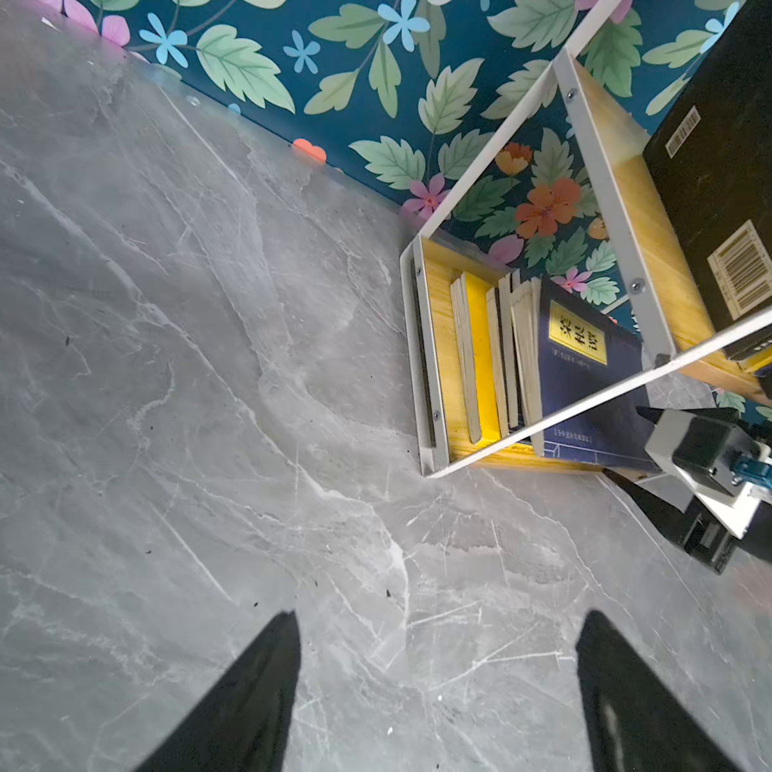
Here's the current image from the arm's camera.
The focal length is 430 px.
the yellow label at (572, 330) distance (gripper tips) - 31.0 cm
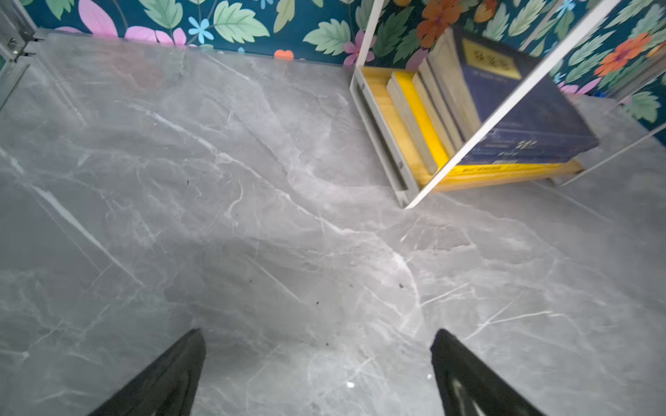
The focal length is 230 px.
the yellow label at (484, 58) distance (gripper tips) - 32.9 cm
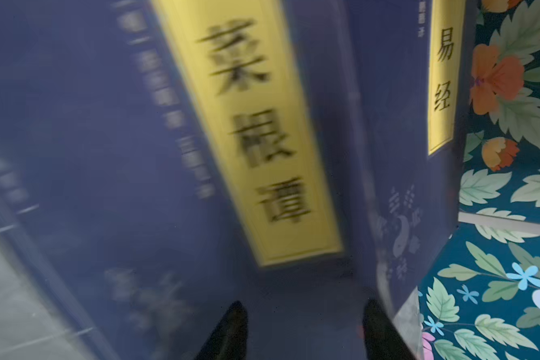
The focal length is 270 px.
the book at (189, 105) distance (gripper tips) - 7.9 cm
